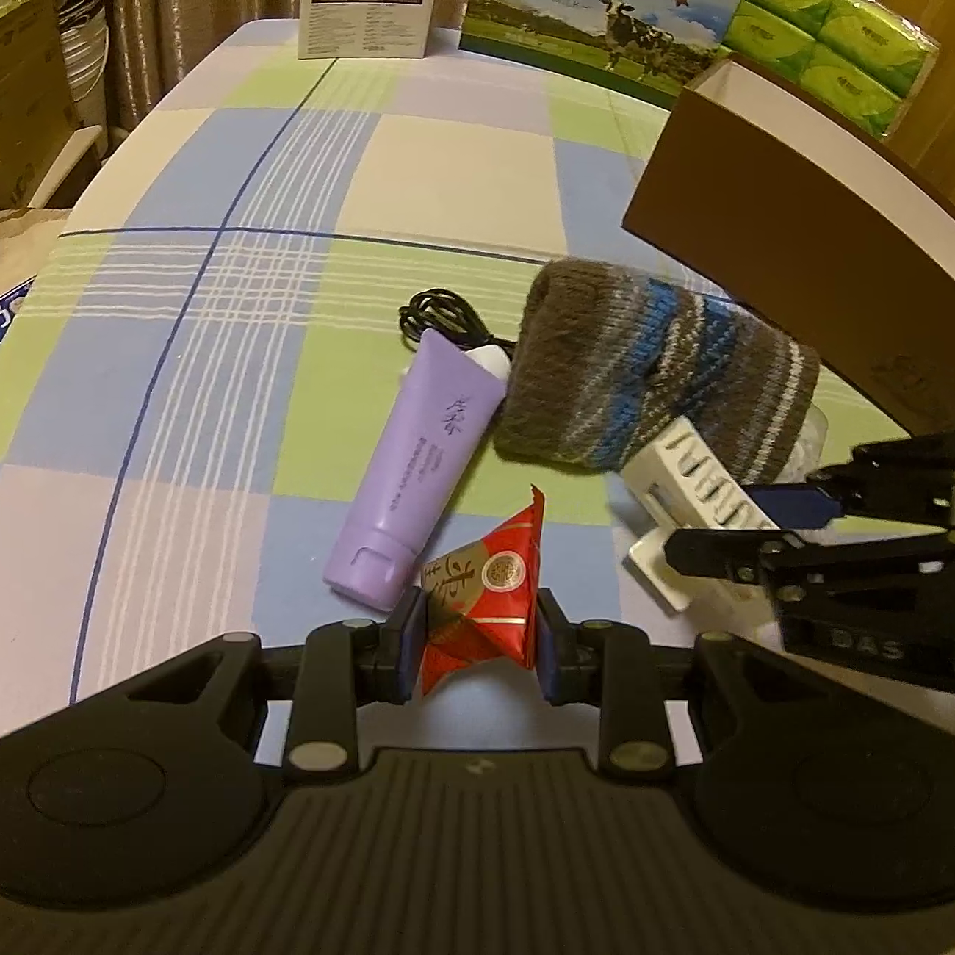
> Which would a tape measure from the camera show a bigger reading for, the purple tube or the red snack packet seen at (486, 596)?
The purple tube.
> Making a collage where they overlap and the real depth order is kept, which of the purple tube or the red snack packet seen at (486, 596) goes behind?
The purple tube.
